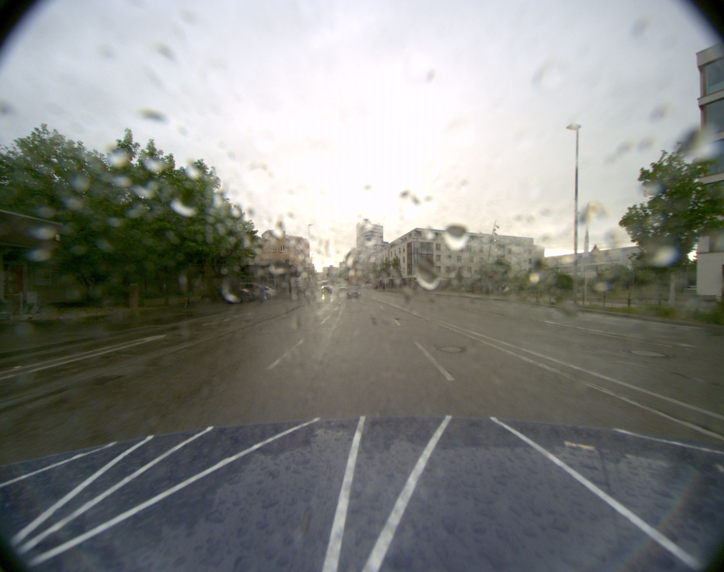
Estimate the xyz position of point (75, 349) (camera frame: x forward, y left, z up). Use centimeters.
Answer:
(725, 822, -173)

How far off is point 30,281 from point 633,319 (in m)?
32.2

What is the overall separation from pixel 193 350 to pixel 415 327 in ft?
24.5

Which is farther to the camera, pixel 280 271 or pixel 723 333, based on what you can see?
pixel 280 271

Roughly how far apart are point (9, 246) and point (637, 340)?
20.5 m

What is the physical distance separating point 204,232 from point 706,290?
3938 centimetres

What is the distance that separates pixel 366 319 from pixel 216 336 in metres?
6.43

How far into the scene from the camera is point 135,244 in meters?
12.3

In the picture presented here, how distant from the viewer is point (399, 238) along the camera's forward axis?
257ft

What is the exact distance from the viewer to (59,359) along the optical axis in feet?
21.0

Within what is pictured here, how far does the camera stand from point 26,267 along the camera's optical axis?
15.7 metres

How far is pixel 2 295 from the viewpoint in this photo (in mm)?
10351

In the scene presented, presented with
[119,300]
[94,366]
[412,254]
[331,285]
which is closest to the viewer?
[94,366]

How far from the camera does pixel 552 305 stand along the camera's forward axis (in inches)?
635

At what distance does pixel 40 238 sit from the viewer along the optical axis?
32.6ft

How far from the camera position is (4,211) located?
34.1 ft

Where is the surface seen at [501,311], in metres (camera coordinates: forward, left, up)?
(14.30, -7.78, -1.27)

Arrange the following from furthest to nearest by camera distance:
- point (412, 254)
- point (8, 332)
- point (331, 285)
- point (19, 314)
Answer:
1. point (412, 254)
2. point (331, 285)
3. point (19, 314)
4. point (8, 332)

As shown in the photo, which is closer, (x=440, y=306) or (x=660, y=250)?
(x=660, y=250)

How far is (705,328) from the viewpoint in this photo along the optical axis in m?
7.90

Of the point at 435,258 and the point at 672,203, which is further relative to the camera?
the point at 435,258

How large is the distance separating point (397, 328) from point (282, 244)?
148 feet

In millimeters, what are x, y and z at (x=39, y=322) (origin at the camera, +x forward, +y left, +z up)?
(10050, 12797, -1311)
